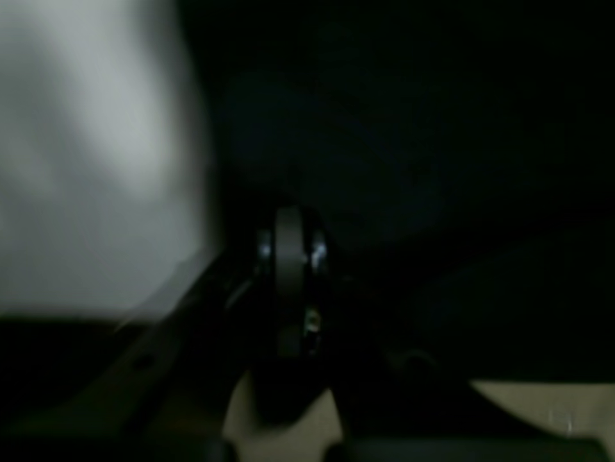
Question: Tell me the distance from the viewpoint to the spot at pixel (312,87).
A) 4.5 in
B) 7.3 in
Answer: A

Question: Estimate the camera's range to the spot at pixel (213,201).
A) 5.4 in
B) 11.0 in
C) 2.6 in
D) 22.5 in
Answer: A

Question: Which one is closer up, the spot at pixel (174,121) or the spot at pixel (284,342)?
A) the spot at pixel (174,121)
B) the spot at pixel (284,342)
Answer: B

Question: Camera distance of the spot at pixel (385,120)?
A) 4.5 in
B) 7.8 in
Answer: A

Question: What's the distance to the spot at pixel (182,231) from the camera position?
A) 3.2 in
B) 5.7 in
Answer: B

Question: I'd like the distance from the camera to the spot at pixel (20,49).
A) 2.8 in
B) 5.2 in
Answer: B

Question: Measure the spot at pixel (20,49) to the spot at pixel (174,121), straight line.
A) 5.8 in
B) 1.4 in
C) 2.9 in
D) 0.7 in
Answer: C

